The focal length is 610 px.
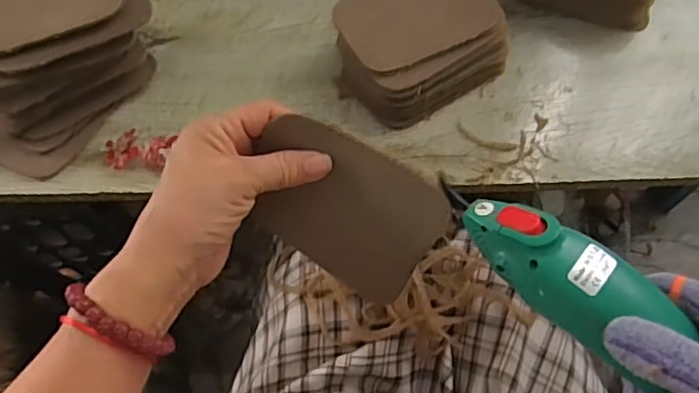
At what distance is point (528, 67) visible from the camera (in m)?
0.503

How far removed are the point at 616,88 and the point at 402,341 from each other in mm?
274

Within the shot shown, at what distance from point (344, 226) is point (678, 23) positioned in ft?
1.213

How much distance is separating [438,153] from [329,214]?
0.150 metres

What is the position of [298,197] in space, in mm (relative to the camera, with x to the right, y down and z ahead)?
(-29, 0, 362)

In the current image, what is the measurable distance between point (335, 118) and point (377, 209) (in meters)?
0.166

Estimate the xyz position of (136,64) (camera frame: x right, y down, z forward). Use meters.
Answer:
(-0.170, -0.107, 0.493)

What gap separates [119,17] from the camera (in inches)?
17.57

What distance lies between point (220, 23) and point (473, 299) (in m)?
0.324

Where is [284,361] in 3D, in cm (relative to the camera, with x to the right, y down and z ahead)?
(-4.3, 11.2, 42.9)

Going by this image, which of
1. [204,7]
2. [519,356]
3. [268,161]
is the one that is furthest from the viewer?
[204,7]

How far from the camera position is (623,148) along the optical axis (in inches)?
18.47

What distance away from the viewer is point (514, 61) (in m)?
0.508

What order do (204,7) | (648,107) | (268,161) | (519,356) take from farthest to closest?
1. (204,7)
2. (648,107)
3. (519,356)
4. (268,161)

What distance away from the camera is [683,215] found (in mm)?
983

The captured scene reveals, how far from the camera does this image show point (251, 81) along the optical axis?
1.694 ft

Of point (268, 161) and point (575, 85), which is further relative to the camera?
point (575, 85)

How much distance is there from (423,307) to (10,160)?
341mm

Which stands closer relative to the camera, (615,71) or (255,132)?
(255,132)

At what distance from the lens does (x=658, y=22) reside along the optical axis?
1.692 ft

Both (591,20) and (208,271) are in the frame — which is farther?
(591,20)

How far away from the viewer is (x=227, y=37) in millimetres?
537

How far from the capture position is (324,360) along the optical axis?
0.438m
